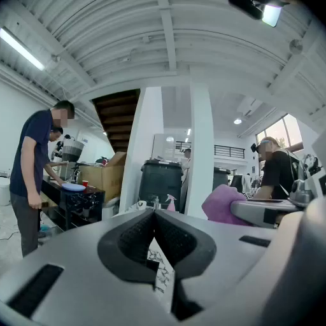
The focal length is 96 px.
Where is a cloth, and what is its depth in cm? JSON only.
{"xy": [222, 204], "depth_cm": 14.4}
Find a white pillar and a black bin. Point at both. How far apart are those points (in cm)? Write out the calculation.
White pillar: pixel (195, 152), depth: about 95.0 cm
Black bin: pixel (160, 181), depth: about 123.5 cm
Offset in the image plane: about 48.8 cm
Depth offset = 123.5 - 95.0 = 28.5 cm
Straight-line distance = sqrt(offset in the image plane^2 + depth offset^2) = sqrt(48.8^2 + 28.5^2) = 56.5 cm
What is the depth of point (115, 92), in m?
1.664
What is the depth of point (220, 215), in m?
0.142
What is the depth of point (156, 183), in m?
1.232
